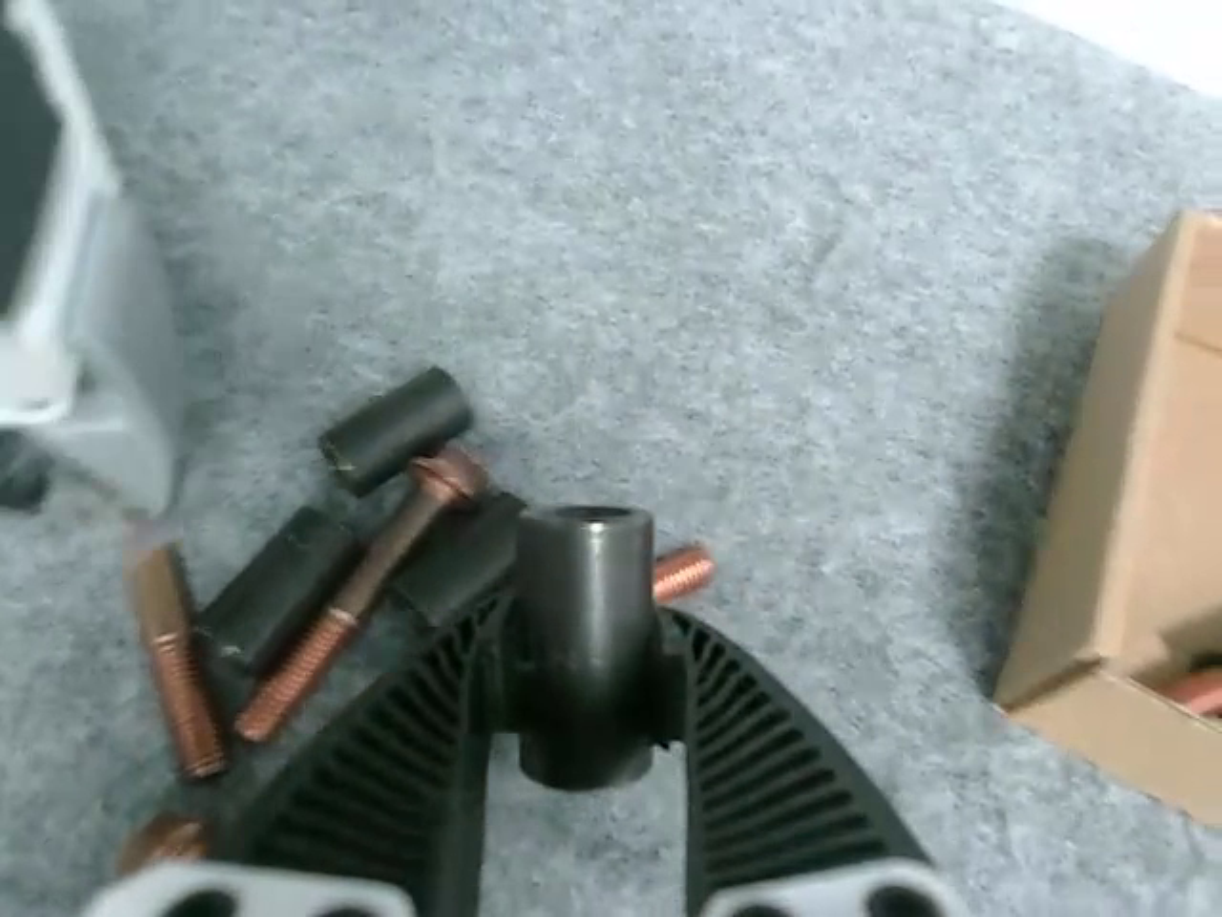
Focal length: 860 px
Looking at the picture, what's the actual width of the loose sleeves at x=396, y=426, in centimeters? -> About 1.7 centimeters.
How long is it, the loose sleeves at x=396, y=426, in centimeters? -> About 3.4 centimeters.
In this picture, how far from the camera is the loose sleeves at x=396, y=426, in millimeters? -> About 198 millimeters.
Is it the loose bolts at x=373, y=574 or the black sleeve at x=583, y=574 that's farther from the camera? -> The loose bolts.
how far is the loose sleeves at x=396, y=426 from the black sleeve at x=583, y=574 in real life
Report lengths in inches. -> About 4.0 inches.
